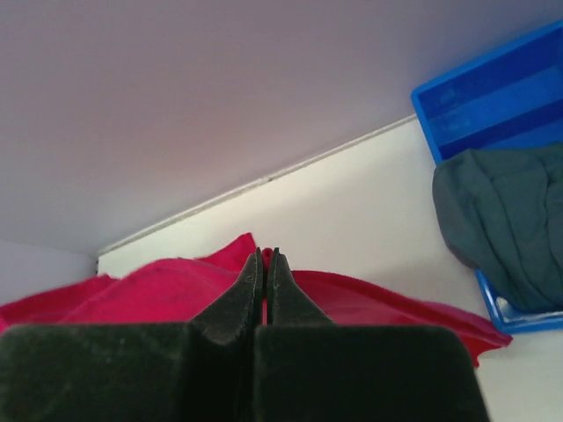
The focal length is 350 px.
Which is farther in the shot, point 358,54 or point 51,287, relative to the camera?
point 51,287

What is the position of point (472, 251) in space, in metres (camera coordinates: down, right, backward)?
(0.045, 0.222, -0.403)

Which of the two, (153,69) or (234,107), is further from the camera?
(234,107)

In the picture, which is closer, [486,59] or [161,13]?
[161,13]

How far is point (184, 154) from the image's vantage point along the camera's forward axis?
60.9 cm

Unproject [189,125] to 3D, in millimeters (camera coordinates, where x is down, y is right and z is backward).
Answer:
(-137, -147, -537)

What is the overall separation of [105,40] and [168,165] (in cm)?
27.7

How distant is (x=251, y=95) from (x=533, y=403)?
536 millimetres

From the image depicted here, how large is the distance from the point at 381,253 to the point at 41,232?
799 mm

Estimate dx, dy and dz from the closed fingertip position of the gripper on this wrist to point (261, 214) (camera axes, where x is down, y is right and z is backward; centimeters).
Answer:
(-1.5, -3.9, -55.4)

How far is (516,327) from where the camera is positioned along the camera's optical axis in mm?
374

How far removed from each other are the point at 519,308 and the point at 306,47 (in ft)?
1.313

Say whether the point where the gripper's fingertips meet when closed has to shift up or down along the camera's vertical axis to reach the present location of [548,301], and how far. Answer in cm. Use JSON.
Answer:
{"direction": "down", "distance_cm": 7.7}

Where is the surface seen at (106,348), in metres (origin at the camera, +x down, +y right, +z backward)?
(0.013, -0.017, -0.032)

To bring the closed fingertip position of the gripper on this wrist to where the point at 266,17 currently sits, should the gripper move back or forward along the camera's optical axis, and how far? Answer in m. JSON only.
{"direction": "forward", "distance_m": 0.231}

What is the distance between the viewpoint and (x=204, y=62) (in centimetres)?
42.7

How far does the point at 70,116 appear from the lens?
0.479 metres

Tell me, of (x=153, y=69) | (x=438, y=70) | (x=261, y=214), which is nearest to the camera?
(x=153, y=69)

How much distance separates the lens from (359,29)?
0.413 meters

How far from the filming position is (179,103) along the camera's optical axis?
0.488 meters

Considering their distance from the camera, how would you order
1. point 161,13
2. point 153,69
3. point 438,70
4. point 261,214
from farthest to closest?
point 261,214, point 438,70, point 153,69, point 161,13

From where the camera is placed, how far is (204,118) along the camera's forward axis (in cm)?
52.6

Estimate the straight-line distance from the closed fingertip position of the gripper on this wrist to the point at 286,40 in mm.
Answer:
349

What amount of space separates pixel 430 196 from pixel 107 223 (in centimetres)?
72.9

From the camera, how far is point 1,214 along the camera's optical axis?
2.364 feet

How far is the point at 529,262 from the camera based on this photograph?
0.379m

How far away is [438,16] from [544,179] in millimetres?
232
